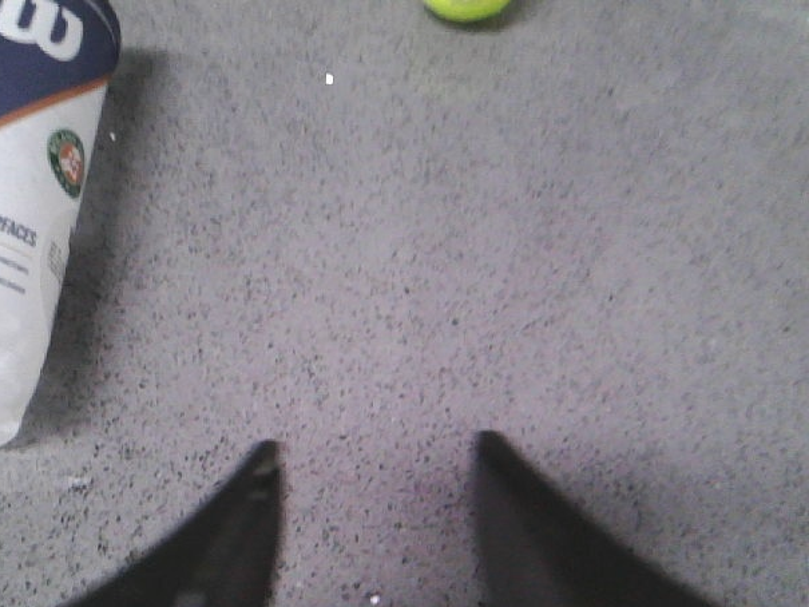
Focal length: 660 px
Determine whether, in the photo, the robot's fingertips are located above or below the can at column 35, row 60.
In the photo, the robot's fingertips are below the can at column 35, row 60.
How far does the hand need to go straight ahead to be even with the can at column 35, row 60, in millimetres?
Estimated 198 millimetres.
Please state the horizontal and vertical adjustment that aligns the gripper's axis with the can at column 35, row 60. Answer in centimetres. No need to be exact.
The gripper should go 15 centimetres left and 7 centimetres up.
